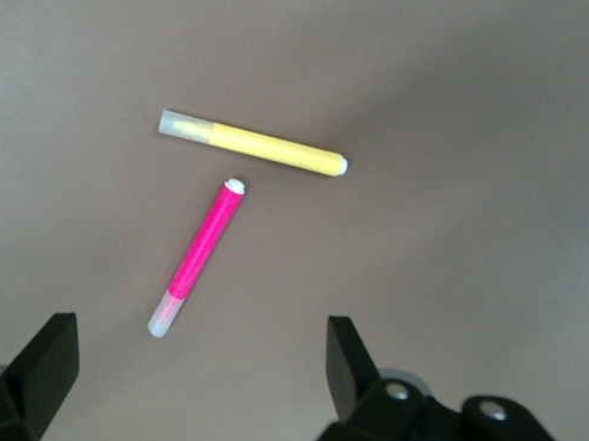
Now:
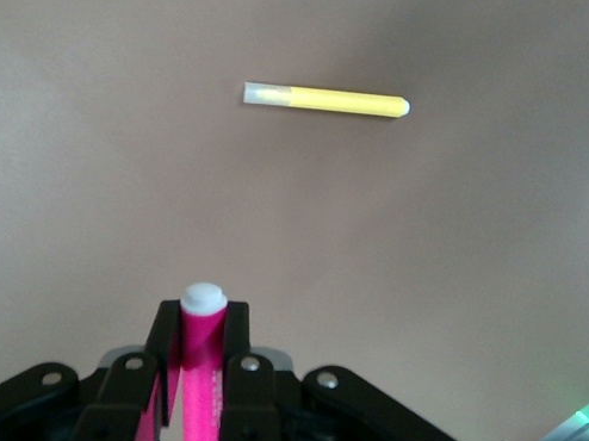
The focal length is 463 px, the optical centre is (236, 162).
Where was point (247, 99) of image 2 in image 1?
[162, 129]
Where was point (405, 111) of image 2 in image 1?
[342, 171]
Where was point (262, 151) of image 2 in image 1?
[174, 189]
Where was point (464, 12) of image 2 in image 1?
[423, 72]
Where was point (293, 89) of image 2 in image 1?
[216, 127]
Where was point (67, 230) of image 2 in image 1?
out of view
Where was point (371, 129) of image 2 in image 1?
[300, 184]
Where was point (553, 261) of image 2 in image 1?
[487, 360]
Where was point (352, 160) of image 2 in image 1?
[274, 215]
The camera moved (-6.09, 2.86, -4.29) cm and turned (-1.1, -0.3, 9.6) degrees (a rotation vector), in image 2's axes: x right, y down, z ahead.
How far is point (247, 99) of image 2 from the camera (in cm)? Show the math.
In image 1: (162, 129)
Lens distortion: small
Without the rotation = (162, 129) rotated by (1.1, 0.3, -9.6) degrees = (159, 133)
Parallax in x = 159 - 247 = -88 px
Pixels from centre = 159 - 236 = -77 px
Depth = (focal length * move right - pixels from centre * move ahead) / parallax = (463 * (-6.09) - (-77) * (-4.29)) / (-88) = (-2819.67 - 330.33) / (-88) = -3150 / (-88) = 35.8 cm
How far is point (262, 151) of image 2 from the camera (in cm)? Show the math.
In image 1: (174, 189)
Lens distortion: small
Without the rotation = (174, 189) rotated by (1.1, 0.3, -9.6) degrees = (181, 190)
Parallax in x = 181 - 262 = -81 px
Pixels from centre = 181 - 236 = -55 px
Depth = (focal length * move right - pixels from centre * move ahead) / parallax = (463 * (-6.09) - (-55) * (-4.29)) / (-81) = (-2819.67 - 235.95) / (-81) = -3055.62 / (-81) = 37.7 cm
